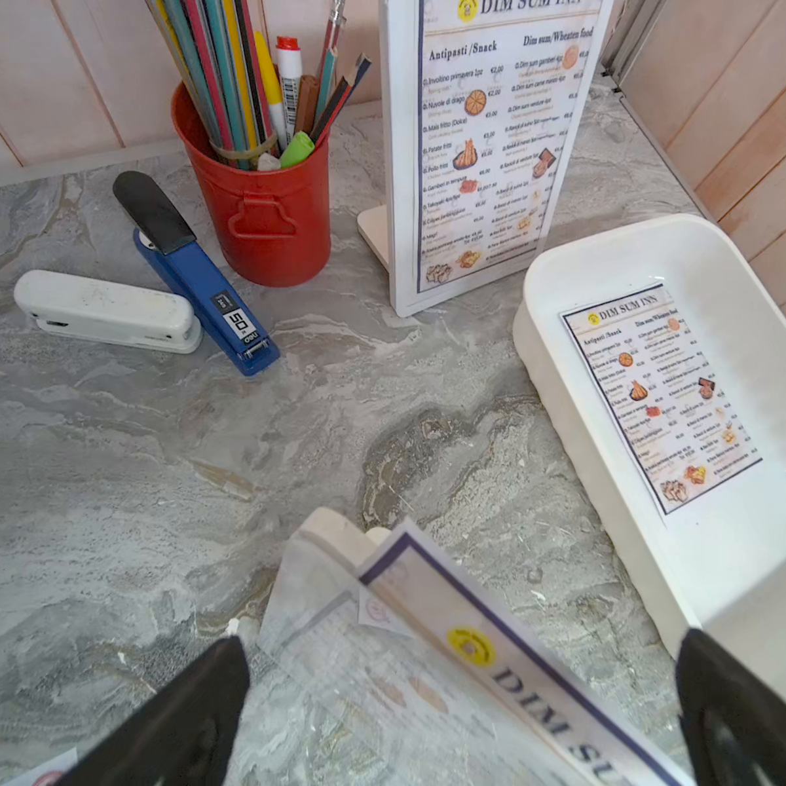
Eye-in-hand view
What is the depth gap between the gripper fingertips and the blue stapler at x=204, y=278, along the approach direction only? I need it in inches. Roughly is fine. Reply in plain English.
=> The blue stapler at x=204, y=278: 10 in.
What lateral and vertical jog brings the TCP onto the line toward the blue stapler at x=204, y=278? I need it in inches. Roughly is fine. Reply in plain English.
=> That's 7 in left and 1 in up.
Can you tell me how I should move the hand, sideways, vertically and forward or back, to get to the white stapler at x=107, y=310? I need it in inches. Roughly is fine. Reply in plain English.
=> I'd say 9 in left, 0 in up and 9 in forward.
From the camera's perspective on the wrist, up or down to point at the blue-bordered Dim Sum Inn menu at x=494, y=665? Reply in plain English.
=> The answer is down.
